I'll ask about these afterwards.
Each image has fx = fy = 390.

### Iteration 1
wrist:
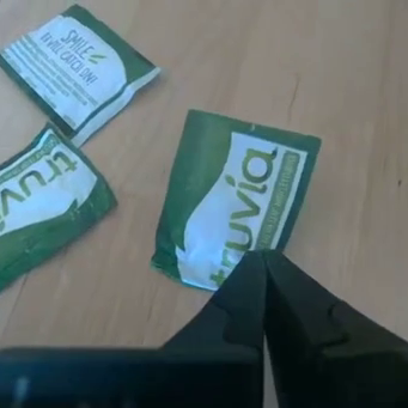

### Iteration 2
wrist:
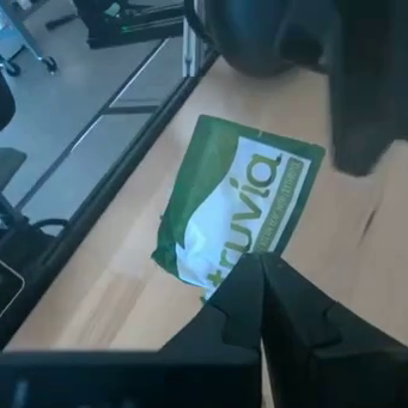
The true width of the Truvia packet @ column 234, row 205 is 1.5 in.
